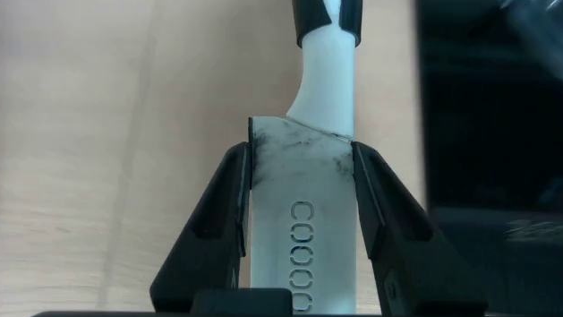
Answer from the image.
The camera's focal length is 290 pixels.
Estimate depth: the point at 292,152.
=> Around 12.2 centimeters
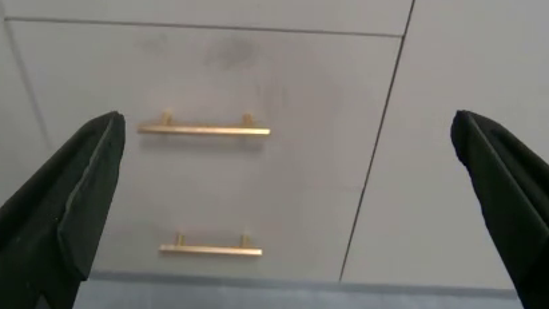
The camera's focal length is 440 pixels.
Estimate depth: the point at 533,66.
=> Around 48.3 centimeters
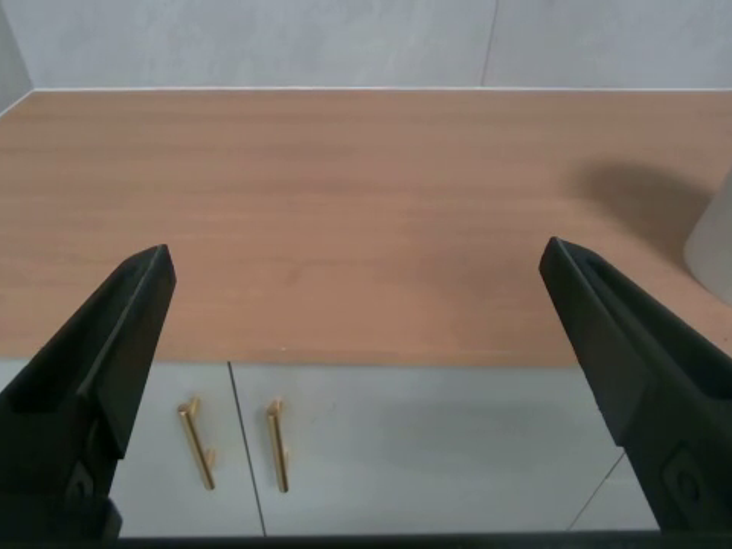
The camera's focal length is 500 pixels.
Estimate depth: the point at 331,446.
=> Around 53.7 centimeters
